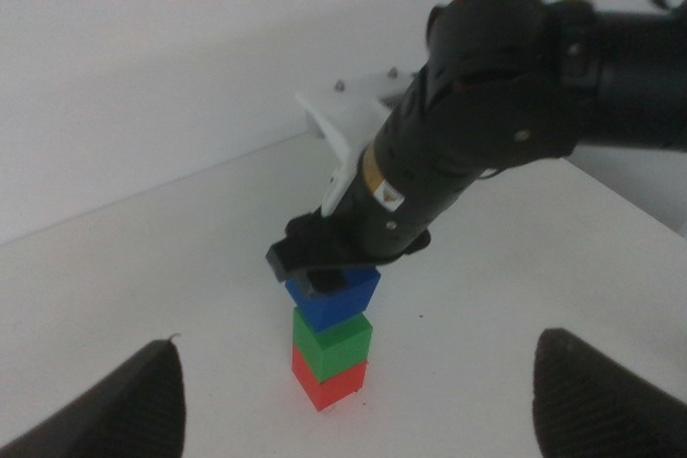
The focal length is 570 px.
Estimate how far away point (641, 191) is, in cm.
90.4
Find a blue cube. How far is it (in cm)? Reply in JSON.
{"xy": [327, 309], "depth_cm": 43.4}
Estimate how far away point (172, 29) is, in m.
0.610
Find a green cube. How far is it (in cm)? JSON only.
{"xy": [332, 349], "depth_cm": 46.6}
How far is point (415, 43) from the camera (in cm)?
85.7
